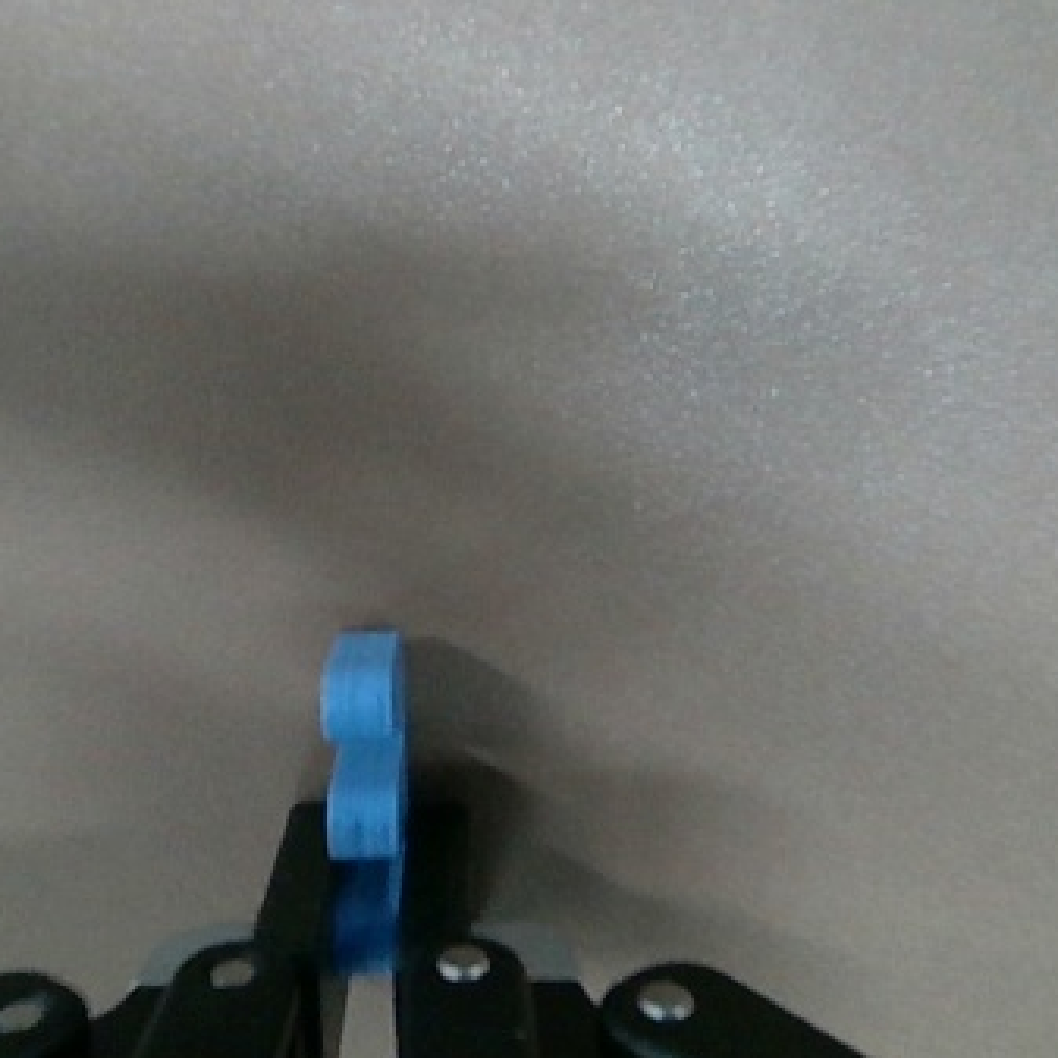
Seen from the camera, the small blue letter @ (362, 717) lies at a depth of 5.5 inches.
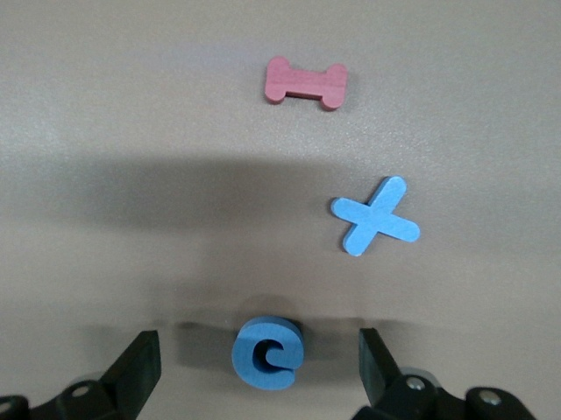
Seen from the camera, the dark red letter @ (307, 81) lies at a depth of 5.3 inches.
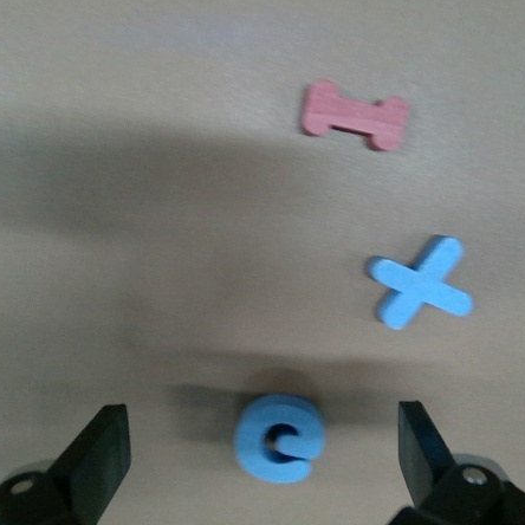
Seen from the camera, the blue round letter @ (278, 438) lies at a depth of 6.4 inches.
